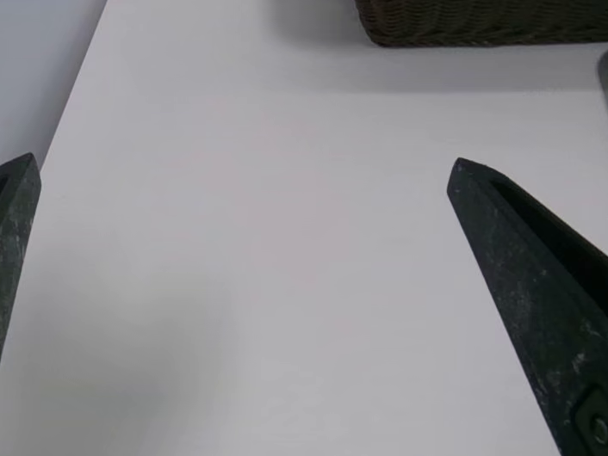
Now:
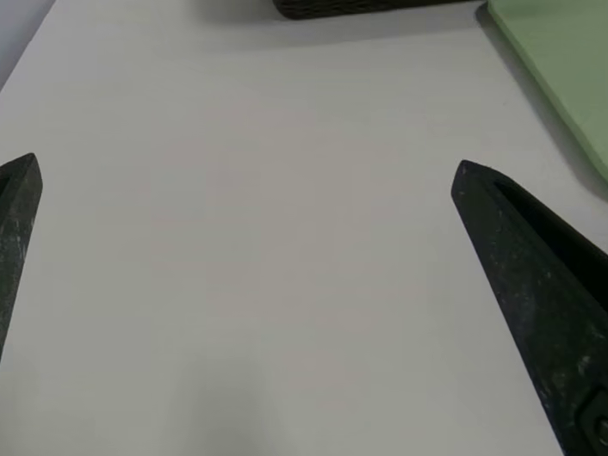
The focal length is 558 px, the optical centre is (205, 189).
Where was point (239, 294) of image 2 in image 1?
[304, 437]
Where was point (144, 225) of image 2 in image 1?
[213, 331]
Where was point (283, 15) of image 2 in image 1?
[374, 42]
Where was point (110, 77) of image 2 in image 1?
[179, 109]
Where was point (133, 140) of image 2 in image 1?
[204, 209]
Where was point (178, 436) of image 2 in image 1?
out of view
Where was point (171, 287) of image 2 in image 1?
[239, 416]
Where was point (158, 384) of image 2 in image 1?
out of view
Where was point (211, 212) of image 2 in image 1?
[280, 324]
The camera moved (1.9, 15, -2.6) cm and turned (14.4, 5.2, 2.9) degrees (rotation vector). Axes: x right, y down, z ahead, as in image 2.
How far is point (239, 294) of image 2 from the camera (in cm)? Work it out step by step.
In image 1: (304, 437)
Lens distortion: small
Without the rotation = (304, 437) rotated by (-14.4, -5.2, -2.9) degrees = (282, 620)
Parallax in y = 620 - 294 = 326 px
Pixels from centre = 620 - 189 = 431 px
Depth = (focal length · move down - pixels from centre · move ahead) / parallax = (558 · 15 - 431 · (-2.6)) / 326 = (8370 - (-1120.6)) / 326 = 9490.6 / 326 = 29.1 cm
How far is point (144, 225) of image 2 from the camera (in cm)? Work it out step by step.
In image 1: (213, 331)
Lens distortion: small
Without the rotation = (213, 331) rotated by (-14.4, -5.2, -2.9) degrees = (172, 495)
Parallax in y = 495 - 225 = 270 px
Pixels from centre = 495 - 189 = 306 px
Depth = (focal length · move down - pixels from centre · move ahead) / parallax = (558 · 15 - 306 · (-2.6)) / 270 = (8370 - (-795.6)) / 270 = 9165.6 / 270 = 33.9 cm
